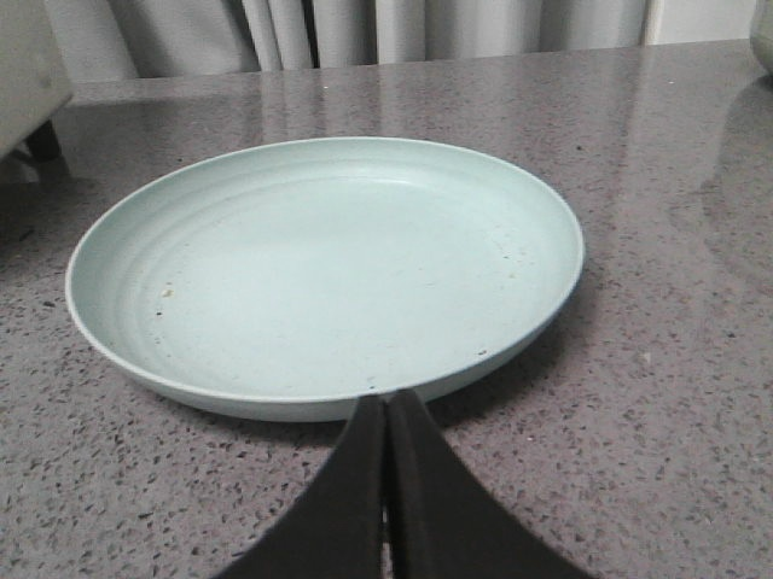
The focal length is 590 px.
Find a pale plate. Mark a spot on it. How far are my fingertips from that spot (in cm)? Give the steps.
Where the fingertips would meet: pixel (394, 437), depth ≈ 11.7 cm
Pale plate: pixel (285, 280), depth ≈ 25.5 cm
Forward = object depth - fingertip depth = 25.5 - 11.7 = 13.8 cm
Right of the fingertips ≈ -4.6 cm
Down from the fingertips ≈ -3.0 cm
Distance = √(forward² + right² + down²) = √(13.8² + (-4.6)² + (-3.0)²) = 14.9 cm
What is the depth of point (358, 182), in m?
0.321
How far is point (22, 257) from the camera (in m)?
0.286
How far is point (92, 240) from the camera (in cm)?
24.3
